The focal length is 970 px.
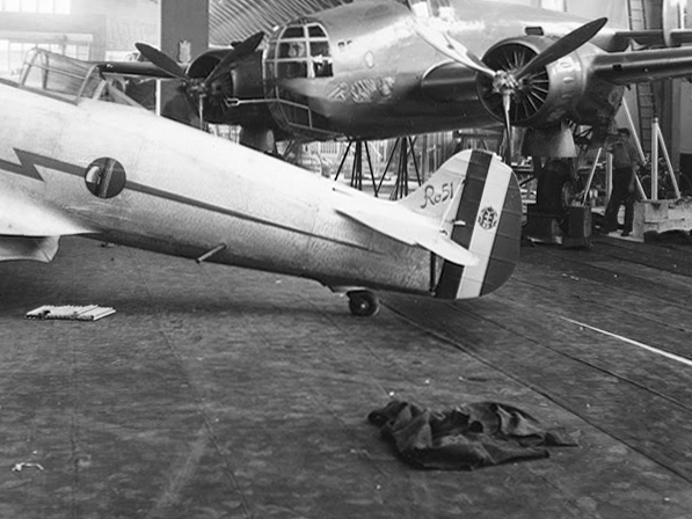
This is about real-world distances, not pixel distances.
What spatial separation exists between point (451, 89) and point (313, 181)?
5.58 metres

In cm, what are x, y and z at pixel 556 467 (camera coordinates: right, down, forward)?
(83, 82, 398)

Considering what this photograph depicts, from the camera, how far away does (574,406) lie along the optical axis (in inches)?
194

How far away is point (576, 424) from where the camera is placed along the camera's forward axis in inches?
182

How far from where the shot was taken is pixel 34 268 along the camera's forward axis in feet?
30.1

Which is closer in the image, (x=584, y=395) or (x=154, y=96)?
(x=584, y=395)

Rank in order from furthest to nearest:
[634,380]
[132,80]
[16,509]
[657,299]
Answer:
1. [132,80]
2. [657,299]
3. [634,380]
4. [16,509]

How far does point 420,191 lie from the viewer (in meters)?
6.86

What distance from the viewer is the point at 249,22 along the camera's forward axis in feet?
104

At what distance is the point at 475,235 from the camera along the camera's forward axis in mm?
6666

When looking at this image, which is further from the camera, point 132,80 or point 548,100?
point 132,80

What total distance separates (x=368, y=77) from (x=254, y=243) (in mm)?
5948

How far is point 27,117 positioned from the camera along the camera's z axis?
6.82 metres

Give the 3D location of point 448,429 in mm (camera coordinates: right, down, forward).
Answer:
(429, 716, 4215)

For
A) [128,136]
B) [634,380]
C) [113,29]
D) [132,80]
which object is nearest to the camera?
[634,380]

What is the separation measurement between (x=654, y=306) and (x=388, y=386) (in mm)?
3570

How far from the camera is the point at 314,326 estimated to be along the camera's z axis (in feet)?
22.0

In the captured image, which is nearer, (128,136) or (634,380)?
(634,380)

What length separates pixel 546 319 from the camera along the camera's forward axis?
23.7ft

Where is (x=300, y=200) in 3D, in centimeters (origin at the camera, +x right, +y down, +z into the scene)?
(-31, -40, 656)

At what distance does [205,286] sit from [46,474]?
4.73 metres

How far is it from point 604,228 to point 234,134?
517 inches

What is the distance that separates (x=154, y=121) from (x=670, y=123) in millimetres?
15633
